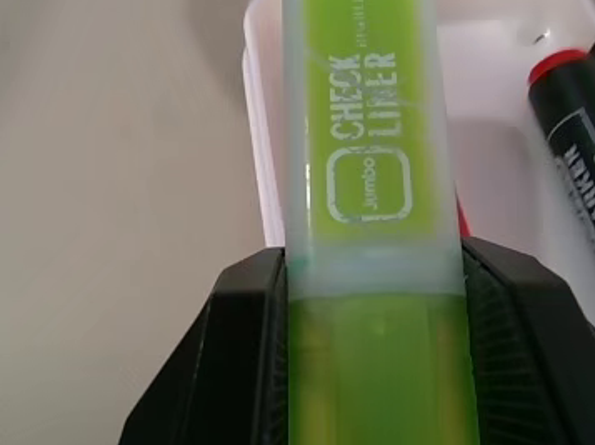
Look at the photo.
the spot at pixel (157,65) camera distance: 19.0 centimetres
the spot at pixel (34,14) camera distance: 20.5 centimetres
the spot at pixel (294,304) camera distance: 9.2 centimetres
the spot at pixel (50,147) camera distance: 17.7 centimetres
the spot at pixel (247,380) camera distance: 6.7 centimetres
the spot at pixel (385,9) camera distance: 10.4 centimetres
